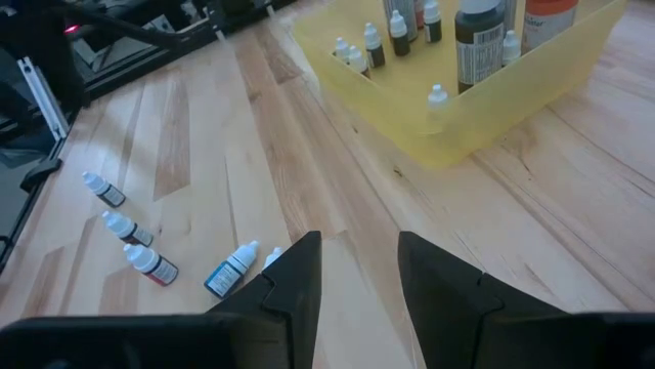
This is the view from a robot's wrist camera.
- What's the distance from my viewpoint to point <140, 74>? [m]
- It's roughly 0.646 m from the lens.
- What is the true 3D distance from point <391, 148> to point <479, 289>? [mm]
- I get 239 mm.
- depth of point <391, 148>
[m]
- 0.297 m or so.
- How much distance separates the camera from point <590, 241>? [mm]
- The camera is 193 mm from point <590, 241>.
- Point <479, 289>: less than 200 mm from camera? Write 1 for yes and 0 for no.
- 1
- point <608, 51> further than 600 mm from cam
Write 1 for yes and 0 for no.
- 0
